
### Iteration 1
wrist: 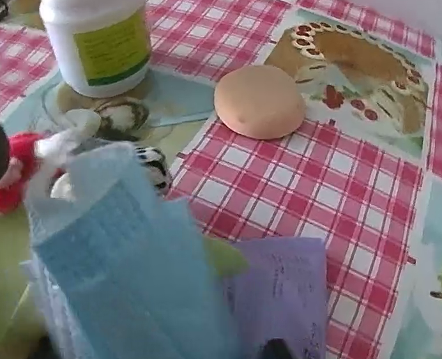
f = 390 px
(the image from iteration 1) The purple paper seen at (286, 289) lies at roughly 14.3 cm from the camera.

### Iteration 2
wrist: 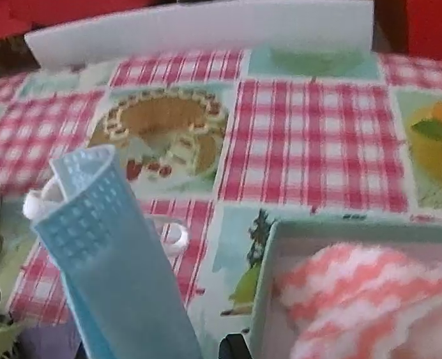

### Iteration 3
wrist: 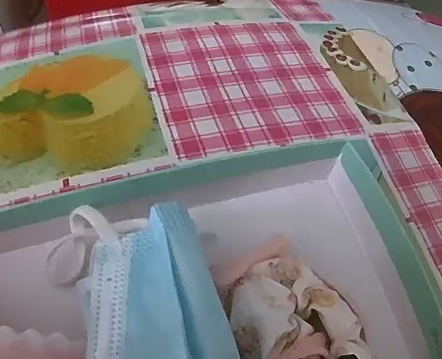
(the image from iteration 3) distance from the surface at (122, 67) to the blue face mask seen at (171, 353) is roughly 19.1 cm
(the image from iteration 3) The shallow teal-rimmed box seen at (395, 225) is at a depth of 16.7 cm.
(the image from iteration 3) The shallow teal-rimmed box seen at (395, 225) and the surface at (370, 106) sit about 11.0 cm from each other.
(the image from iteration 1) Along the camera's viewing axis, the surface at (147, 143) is 20.3 cm out.
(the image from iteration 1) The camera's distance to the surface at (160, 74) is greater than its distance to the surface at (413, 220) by 5.5 cm.
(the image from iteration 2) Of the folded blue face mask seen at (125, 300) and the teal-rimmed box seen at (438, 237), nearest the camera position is the folded blue face mask.
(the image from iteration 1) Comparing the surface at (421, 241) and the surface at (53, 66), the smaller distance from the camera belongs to the surface at (421, 241).
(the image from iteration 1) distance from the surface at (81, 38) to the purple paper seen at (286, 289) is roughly 15.3 cm
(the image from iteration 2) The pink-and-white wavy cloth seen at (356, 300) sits 14.9 cm from the camera.
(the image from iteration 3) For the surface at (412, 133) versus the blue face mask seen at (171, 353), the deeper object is the surface at (412, 133).
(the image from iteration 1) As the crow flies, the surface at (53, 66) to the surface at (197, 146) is 12.3 cm.
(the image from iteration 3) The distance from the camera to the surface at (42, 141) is 20.9 cm.
